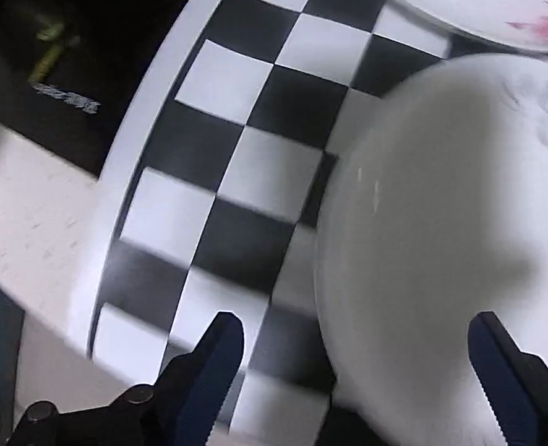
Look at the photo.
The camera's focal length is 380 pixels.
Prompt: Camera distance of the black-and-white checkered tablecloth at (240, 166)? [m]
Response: 0.199 meters.

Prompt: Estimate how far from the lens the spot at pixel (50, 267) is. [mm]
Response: 214 millimeters.

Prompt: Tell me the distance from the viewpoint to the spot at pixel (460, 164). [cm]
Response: 18.5 centimeters.

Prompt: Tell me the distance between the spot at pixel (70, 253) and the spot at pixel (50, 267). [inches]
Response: 0.8 inches.

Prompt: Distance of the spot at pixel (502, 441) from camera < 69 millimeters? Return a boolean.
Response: False

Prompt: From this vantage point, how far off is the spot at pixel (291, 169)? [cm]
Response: 19.6 centimeters.

